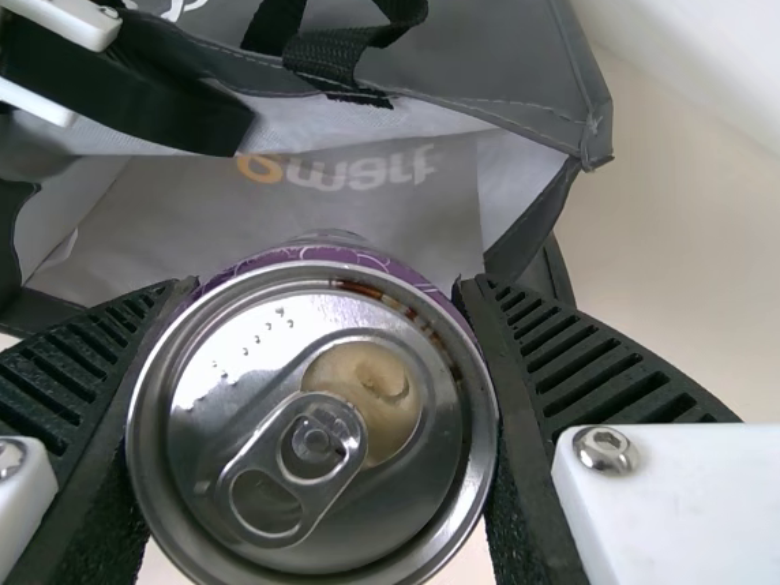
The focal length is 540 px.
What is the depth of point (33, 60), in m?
0.18
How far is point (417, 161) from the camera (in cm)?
40.3
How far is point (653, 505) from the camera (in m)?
0.06
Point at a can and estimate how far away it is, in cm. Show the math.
Location: (311, 431)
Edges: (131, 407), (497, 407)
Size in the image = 497 − 131 = 366 px
Real size ≈ 5.5 cm
Distance from the camera = focal length × real size ÷ size in the image = 540 × 5.5 ÷ 366 = 8.1 cm
